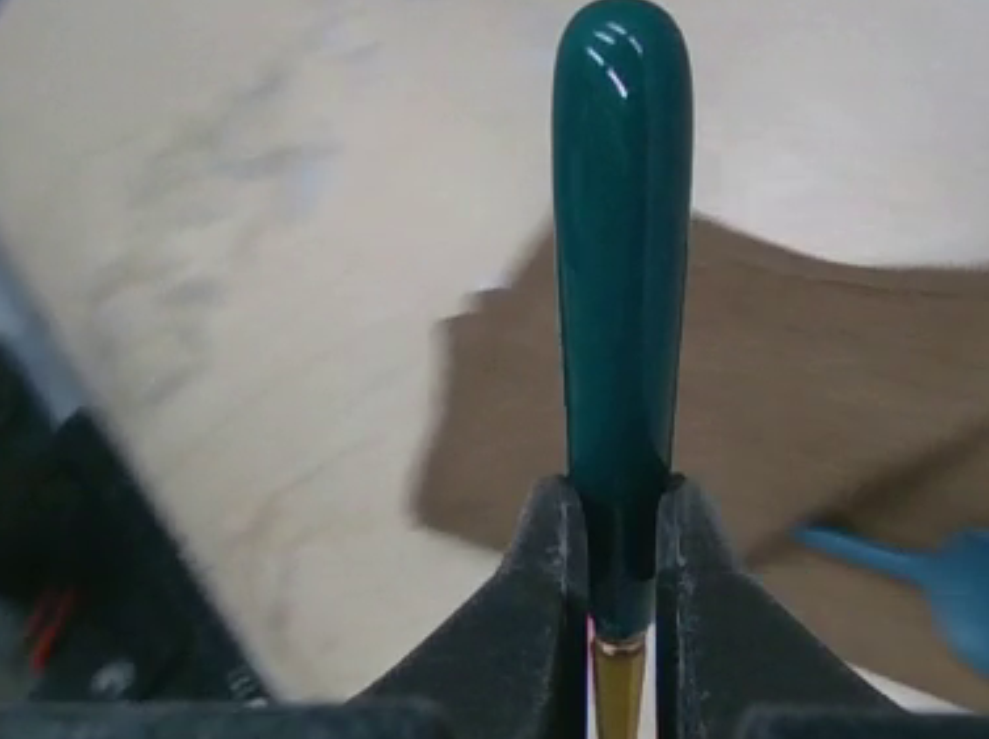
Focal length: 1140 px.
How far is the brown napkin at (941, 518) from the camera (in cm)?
33.6
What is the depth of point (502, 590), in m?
0.10
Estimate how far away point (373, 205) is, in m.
0.46
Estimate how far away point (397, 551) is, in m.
0.44
